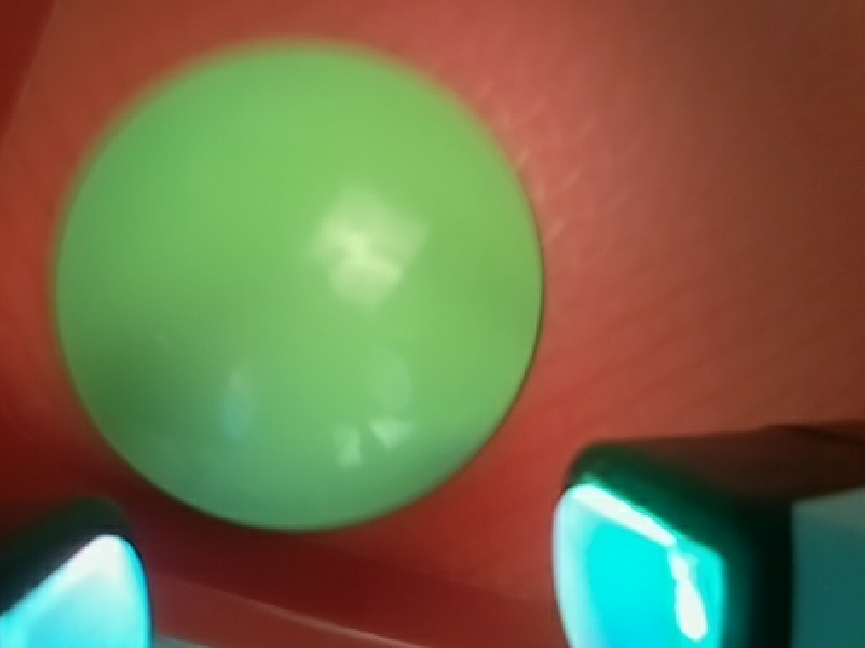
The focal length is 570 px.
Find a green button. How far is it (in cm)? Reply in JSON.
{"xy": [297, 277], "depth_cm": 7.7}
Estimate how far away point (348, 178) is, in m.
0.078
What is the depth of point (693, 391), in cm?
12.0
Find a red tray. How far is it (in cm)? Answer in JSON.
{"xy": [700, 86], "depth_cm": 12.0}
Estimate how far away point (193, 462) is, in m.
0.077
